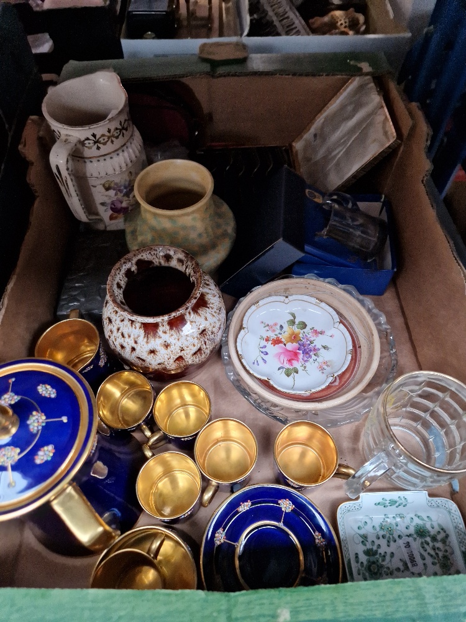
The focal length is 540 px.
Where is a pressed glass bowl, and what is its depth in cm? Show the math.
Location: (360, 384)
Endpoints: (222, 355), (396, 355)
Size in pixels = 396 - 222 = 174 px
Real size: about 19.4 cm
Depth = focal length * real size / size in pixels = 540 * 19.4 / 174 = 60.2 cm
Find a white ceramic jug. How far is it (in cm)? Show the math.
Location: (94, 148)
Endpoints: (83, 76), (108, 227)
Size in pixels = sqrt((108 - 83)^2 + (227 - 76)^2) = 153 px
Real size: about 18.8 cm
Depth = focal length * real size / size in pixels = 540 * 18.8 / 153 = 66.4 cm
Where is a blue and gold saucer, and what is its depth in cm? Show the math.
Location: (268, 542)
Endpoints: (202, 543), (337, 542)
Size in pixels = sqrt((337 - 202)^2 + (543 - 542)^2) = 135 px
Real size: about 12.9 cm
Depth = focal length * real size / size in pixels = 540 * 12.9 / 135 = 51.6 cm
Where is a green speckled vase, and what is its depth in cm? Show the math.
Location: (183, 222)
Endpoints: (137, 177), (229, 250)
Size in pixels = sqrt((229 - 137)^2 + (250 - 177)^2) = 117 px
Real size: about 13.8 cm
Depth = focal length * real size / size in pixels = 540 * 13.8 / 117 = 63.7 cm
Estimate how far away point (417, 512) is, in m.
0.547
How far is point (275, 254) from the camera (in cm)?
61.1
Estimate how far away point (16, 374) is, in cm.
47.0
